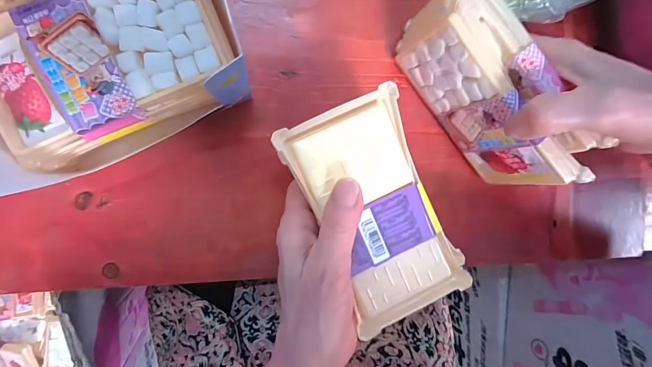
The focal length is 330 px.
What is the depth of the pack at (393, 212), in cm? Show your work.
Edges: (333, 108), (422, 308)
Real span ≈ 13.8 cm
Span in the image = √((422 - 333)² + (308 - 108)²) = 219 px
Depth = focal length · real span / span in the image = 330 · 13.8 / 219 = 20.8 cm
